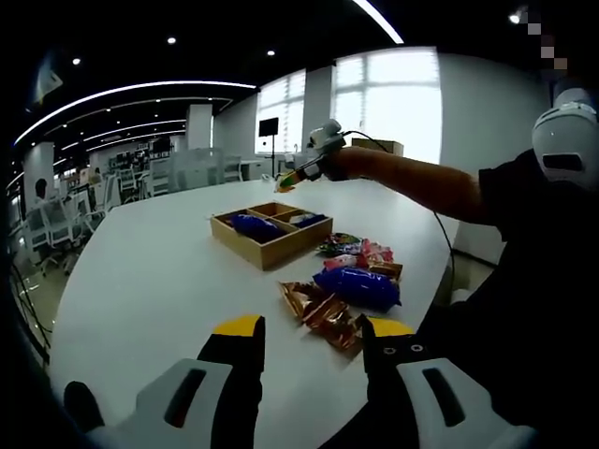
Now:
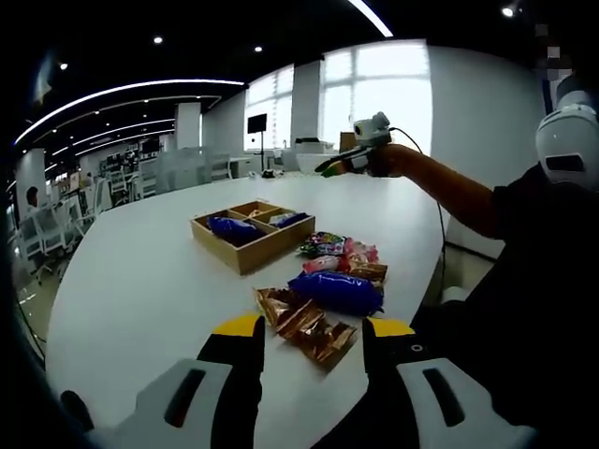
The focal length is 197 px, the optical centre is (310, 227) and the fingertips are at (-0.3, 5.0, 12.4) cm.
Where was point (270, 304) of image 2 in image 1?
[295, 297]
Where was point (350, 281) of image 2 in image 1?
[371, 276]
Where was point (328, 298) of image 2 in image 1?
[350, 292]
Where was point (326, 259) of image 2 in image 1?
[345, 257]
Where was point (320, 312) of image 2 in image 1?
[343, 304]
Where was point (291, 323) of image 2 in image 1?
[317, 313]
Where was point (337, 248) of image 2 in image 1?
[355, 248]
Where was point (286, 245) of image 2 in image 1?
[306, 244]
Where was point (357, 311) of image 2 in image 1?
[378, 305]
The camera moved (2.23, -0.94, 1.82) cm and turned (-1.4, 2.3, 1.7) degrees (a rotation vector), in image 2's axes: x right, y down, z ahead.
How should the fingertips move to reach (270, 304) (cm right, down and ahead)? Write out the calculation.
Match in image 1: (295, 297)
Lens distortion: too large to triangulate
Depth ≈ 21.5 cm
Right of the camera ≈ -4.8 cm
Down from the camera ≈ 9.1 cm
From the fingertips = (right, down, depth) - fingertips = (-4.8, 9.1, 21.5) - (-0.3, 5.0, 12.4) = (-4.5, 4.1, 9.1) cm
Is that point where the fingertips would close? no
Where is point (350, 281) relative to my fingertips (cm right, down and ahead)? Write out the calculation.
Match in image 1: (371, 276)
Lens distortion: too large to triangulate
Depth ≈ 22.7 cm
Right of the camera ≈ 4.8 cm
Down from the camera ≈ 6.5 cm
From the fingertips = (right, down, depth) - fingertips = (4.8, 6.5, 22.7) - (-0.3, 5.0, 12.4) = (5.1, 1.5, 10.3) cm
Is that point where the fingertips would close? no
